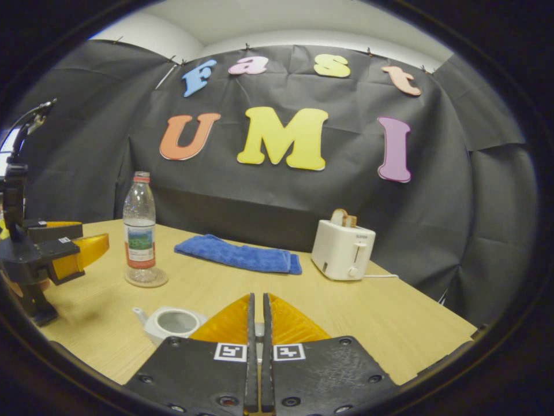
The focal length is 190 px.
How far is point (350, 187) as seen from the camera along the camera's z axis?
2.285 ft

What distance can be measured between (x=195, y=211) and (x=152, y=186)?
0.312 metres

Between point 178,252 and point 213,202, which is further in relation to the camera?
point 213,202

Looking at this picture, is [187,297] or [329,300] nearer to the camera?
[187,297]

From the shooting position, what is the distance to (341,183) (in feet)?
2.294

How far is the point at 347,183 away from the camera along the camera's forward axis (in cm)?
69.5

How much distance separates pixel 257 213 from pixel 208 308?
0.536 meters

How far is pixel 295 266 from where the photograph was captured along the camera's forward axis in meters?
0.532

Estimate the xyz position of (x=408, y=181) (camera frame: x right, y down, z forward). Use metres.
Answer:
(0.536, -0.137, 0.635)

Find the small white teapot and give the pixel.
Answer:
[171,322]

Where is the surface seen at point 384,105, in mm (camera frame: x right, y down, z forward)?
(497, -536, 645)

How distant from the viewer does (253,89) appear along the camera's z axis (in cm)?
78.2

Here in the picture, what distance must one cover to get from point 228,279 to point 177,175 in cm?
66.3

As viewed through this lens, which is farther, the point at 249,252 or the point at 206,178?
the point at 206,178

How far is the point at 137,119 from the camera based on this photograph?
76.3 cm

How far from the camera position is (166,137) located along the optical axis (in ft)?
2.713

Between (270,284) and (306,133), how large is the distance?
2.131 feet

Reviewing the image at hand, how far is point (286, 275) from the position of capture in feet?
1.583
